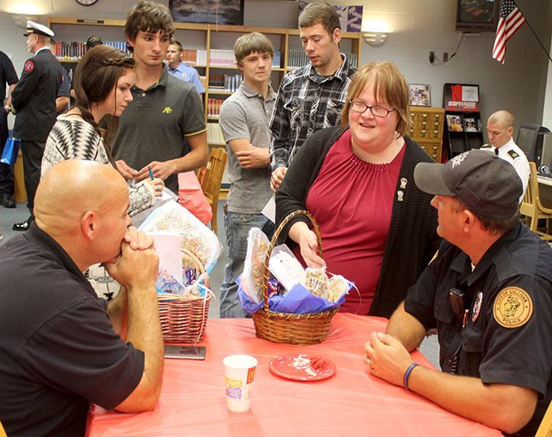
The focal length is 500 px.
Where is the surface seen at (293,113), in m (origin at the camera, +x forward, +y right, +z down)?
(2.66, 0.09, -0.56)

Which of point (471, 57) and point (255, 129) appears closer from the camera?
point (255, 129)

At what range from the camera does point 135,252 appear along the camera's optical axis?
1265 millimetres

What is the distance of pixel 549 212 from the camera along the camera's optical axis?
5.42m

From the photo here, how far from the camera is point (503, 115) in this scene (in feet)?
17.4

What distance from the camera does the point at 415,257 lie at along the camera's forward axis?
179cm

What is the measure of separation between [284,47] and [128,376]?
280 inches

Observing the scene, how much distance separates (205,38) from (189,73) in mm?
2239

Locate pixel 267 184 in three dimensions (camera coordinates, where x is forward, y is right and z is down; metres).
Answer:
(2.90, -0.05, -0.20)

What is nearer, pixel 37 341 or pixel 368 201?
pixel 37 341

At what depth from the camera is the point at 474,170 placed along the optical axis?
4.10 ft

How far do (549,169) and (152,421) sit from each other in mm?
6075

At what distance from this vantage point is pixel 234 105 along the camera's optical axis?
2.88 m

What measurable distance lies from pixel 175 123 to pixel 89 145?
0.90 meters

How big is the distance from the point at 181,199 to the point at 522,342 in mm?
2607

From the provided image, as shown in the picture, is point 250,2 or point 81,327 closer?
point 81,327

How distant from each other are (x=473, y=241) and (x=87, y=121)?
4.48ft

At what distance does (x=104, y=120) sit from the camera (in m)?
2.50

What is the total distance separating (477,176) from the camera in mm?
1238

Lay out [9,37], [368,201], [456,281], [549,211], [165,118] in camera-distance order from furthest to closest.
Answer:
[9,37] → [549,211] → [165,118] → [368,201] → [456,281]

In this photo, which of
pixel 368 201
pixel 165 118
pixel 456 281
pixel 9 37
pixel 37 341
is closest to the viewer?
pixel 37 341

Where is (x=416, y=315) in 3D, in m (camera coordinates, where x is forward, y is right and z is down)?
(1.51, 0.43, 0.29)

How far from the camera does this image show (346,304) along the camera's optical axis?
1781 millimetres
